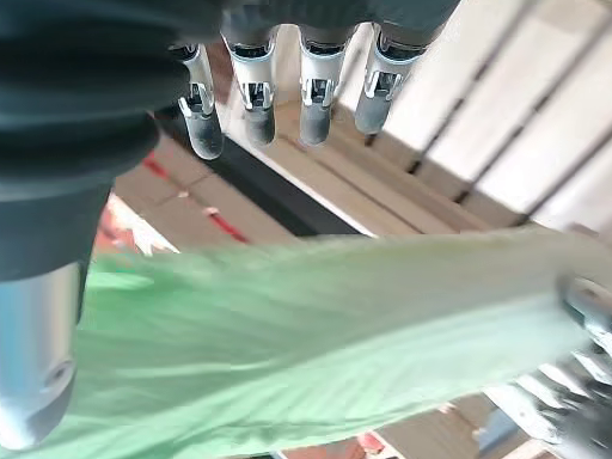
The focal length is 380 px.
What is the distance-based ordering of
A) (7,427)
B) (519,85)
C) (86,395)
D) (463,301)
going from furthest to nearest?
(519,85)
(463,301)
(86,395)
(7,427)

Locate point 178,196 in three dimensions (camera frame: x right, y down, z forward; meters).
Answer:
(-0.179, -0.046, 0.524)

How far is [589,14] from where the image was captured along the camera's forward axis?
0.398m

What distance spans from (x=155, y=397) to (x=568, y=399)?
0.211m

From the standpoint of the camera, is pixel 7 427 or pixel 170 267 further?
pixel 170 267

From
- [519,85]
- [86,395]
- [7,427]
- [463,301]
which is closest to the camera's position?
[7,427]

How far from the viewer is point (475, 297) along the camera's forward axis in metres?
0.180

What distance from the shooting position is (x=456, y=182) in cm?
54.5

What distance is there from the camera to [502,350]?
7.25 inches

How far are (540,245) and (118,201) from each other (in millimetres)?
482

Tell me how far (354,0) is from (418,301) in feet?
0.409

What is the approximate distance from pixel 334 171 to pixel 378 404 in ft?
1.395

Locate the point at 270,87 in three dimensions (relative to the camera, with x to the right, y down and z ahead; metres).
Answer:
(-0.013, -0.054, 0.144)

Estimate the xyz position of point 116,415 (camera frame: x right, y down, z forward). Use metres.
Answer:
(-0.068, 0.066, 0.132)

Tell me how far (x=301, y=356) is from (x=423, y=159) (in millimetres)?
474

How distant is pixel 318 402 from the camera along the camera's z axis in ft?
0.492

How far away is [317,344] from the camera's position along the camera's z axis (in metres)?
0.148

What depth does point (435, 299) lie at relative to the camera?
0.564 feet

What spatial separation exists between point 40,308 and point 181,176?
0.514m

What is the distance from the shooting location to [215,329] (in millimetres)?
141

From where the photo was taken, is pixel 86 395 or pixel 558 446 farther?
pixel 558 446

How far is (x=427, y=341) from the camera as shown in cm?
16.4
